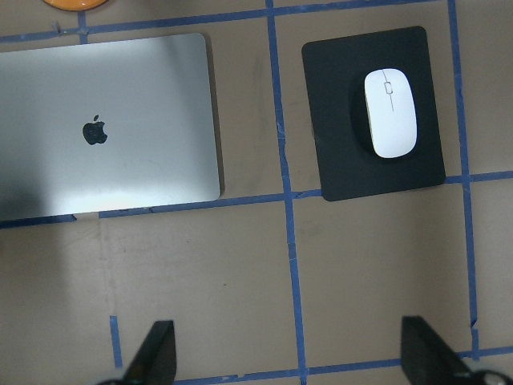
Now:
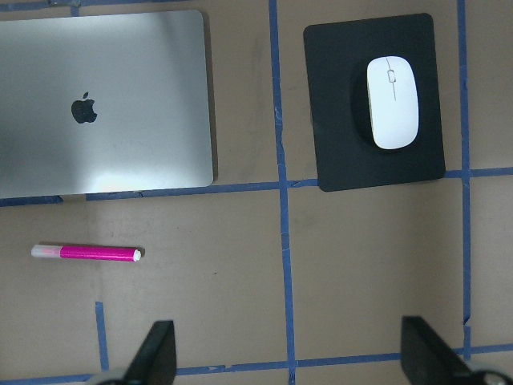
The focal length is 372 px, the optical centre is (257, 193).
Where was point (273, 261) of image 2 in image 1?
[281, 270]
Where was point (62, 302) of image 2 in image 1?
[78, 318]
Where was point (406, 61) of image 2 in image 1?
[402, 73]
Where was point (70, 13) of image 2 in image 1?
[79, 41]
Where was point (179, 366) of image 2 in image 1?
[192, 377]
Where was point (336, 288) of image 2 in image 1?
[343, 295]
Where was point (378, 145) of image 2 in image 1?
[379, 154]
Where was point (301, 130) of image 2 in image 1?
[303, 143]
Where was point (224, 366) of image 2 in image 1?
[236, 375]
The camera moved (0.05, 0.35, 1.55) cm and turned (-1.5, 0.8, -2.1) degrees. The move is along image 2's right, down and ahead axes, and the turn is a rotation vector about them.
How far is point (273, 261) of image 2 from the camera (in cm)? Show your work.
Match in image 1: (281, 270)
Lens distortion: small
Corrected for the turn = (281, 270) rotated by (1.5, -0.8, 2.1) degrees = (273, 261)
Parallax in x = 273 - 273 = 0 px, too small to triangulate
Depth: about 47.8 cm
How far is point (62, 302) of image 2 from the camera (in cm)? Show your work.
Match in image 1: (78, 318)
Lens distortion: small
Corrected for the turn = (78, 318) rotated by (1.5, -0.8, 2.1) degrees = (69, 301)
Parallax in x = 69 - 62 = 7 px, too small to triangulate
Depth: about 47.3 cm
